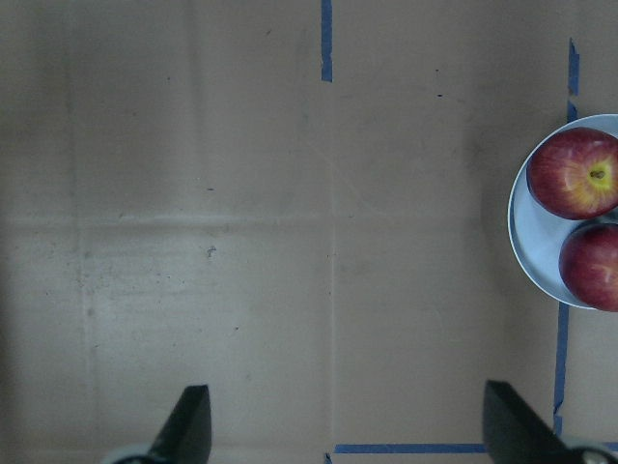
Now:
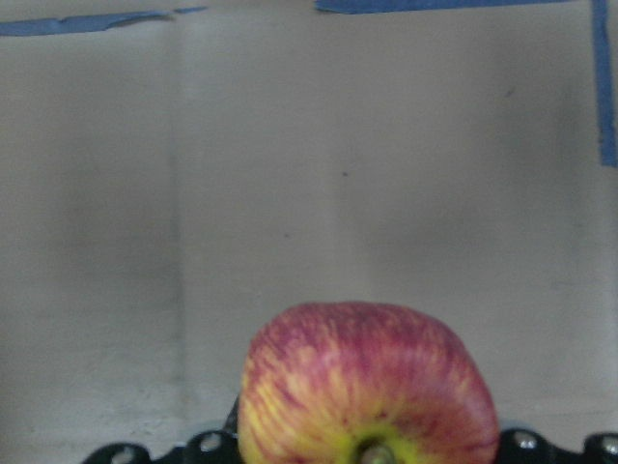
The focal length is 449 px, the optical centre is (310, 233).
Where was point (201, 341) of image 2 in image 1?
[83, 173]
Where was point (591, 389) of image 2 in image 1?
[306, 212]
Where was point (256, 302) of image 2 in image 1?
[114, 152]
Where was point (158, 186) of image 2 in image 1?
[57, 80]
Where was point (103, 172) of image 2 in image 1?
[25, 70]
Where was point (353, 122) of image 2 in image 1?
[173, 45]
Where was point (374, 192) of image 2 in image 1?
[184, 90]
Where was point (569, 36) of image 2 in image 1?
out of view
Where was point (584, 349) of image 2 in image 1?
[303, 189]
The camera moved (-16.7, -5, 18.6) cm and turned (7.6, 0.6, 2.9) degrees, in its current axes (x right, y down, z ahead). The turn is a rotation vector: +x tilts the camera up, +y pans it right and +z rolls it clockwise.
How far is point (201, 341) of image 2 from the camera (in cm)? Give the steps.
In image 1: (83, 173)
Lens distortion: small
Without the rotation = (83, 173) rotated by (-7.6, -0.6, -2.9) degrees = (77, 244)
Parallax in x = 77 − 201 = -124 px
Pixels from centre = 77 − 310 = -233 px
Depth = (focal length × move right − pixels from centre × move ahead) / parallax = (449 × (-16.7) − (-233) × 18.6) / (-124) = (-7498.3 − (-4333.8)) / (-124) = -3164.5 / (-124) = 25.5 cm
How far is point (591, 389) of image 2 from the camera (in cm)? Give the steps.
In image 1: (306, 212)
Lens distortion: small
Without the rotation = (306, 212) rotated by (-7.6, -0.6, -2.9) degrees = (302, 272)
Parallax in x = 302 − 591 = -289 px
Pixels from centre = 302 − 310 = -8 px
Depth = (focal length × move right − pixels from centre × move ahead) / parallax = (449 × (-16.7) − (-8) × 18.6) / (-289) = (-7498.3 − (-148.8)) / (-289) = -7349.5 / (-289) = 25.4 cm
